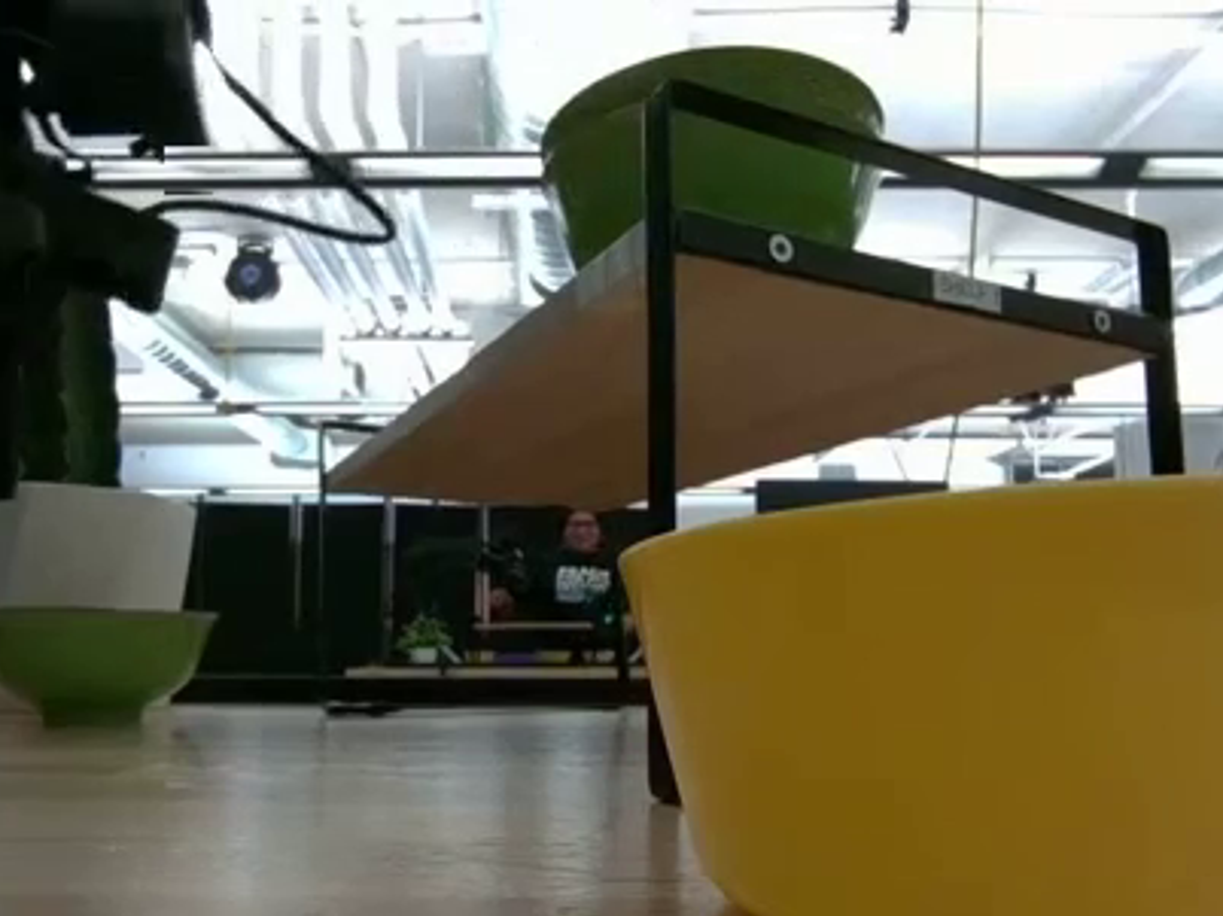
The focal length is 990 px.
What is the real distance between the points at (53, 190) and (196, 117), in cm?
7.1
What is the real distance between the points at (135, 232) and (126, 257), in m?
0.012
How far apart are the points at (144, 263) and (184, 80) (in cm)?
8.1
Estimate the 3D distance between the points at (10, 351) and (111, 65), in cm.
13.1
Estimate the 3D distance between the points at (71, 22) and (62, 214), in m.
0.080
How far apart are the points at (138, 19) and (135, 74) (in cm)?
2.3
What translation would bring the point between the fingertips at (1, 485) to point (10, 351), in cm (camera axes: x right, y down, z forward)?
1.3, -5.4, -1.7
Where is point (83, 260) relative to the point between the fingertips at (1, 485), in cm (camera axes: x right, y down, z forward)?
2.9, -10.1, 1.3
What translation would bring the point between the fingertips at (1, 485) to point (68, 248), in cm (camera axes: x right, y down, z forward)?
2.8, -10.2, 0.2
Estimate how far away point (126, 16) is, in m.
0.425
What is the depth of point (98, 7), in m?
0.425
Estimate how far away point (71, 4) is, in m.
0.423
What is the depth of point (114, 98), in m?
0.431
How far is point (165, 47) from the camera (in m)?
0.427
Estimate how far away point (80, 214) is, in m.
0.427
